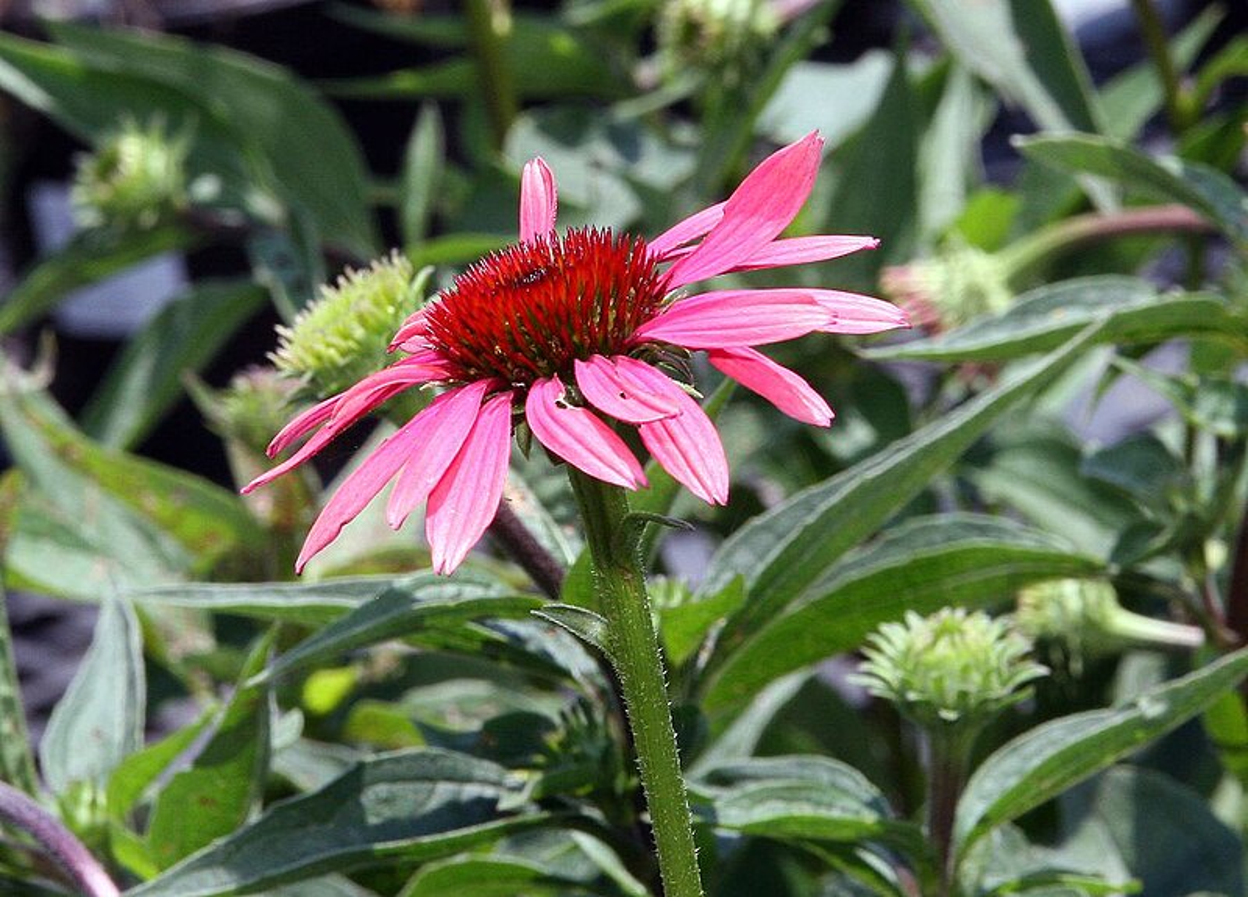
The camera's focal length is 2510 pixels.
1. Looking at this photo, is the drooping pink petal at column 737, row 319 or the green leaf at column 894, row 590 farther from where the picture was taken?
the green leaf
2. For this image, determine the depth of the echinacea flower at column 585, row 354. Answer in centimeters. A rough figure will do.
The echinacea flower at column 585, row 354 sits about 36 centimeters away.
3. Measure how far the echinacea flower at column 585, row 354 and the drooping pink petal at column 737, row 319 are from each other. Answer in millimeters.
Just about 27 millimeters.
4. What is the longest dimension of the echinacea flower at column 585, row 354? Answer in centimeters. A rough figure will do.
10 centimeters or so.
